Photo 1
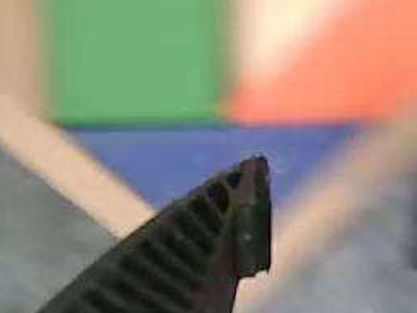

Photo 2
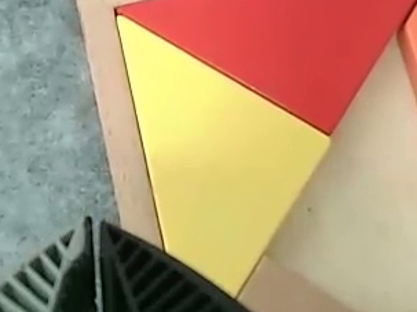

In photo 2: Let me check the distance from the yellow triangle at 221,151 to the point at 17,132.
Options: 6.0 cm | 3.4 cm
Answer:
6.0 cm
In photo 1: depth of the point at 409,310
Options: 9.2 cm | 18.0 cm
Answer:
18.0 cm
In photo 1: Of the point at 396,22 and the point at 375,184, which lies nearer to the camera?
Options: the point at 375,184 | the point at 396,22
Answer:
the point at 396,22
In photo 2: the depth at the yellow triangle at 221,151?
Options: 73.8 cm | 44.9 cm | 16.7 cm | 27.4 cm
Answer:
16.7 cm
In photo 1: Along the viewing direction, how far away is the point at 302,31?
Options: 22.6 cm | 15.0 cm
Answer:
15.0 cm
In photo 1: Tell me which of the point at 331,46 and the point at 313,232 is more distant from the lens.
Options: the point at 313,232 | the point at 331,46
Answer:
the point at 313,232
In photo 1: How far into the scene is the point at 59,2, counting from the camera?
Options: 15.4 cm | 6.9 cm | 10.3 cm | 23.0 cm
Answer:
15.4 cm
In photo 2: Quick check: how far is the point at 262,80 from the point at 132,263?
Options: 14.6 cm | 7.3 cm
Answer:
7.3 cm
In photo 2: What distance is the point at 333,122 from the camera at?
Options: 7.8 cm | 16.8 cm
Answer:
16.8 cm
